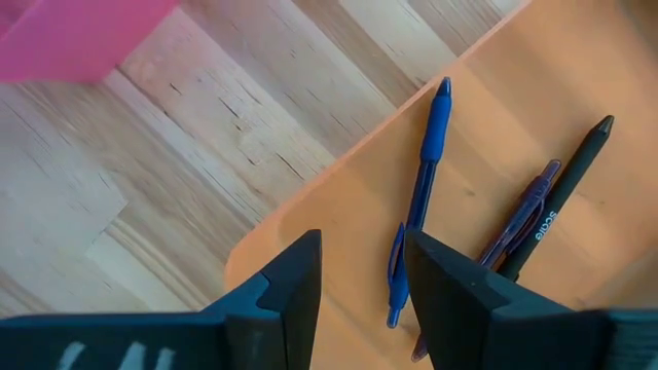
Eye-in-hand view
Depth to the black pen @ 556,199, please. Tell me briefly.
I'd say 0.194 m.
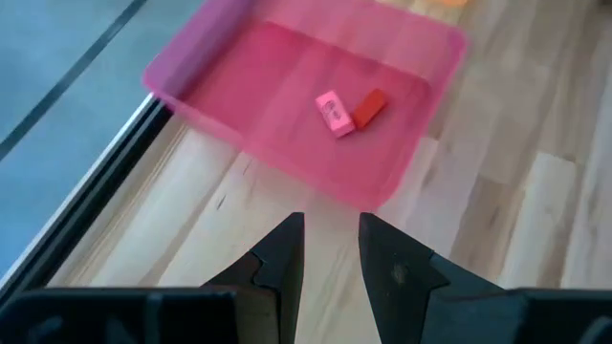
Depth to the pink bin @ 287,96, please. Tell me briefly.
I'd say 0.347 m.
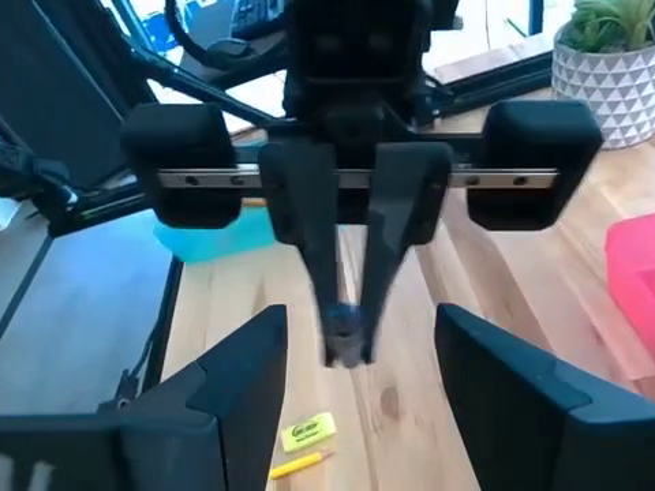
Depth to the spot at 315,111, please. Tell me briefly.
I'd say 0.184 m.
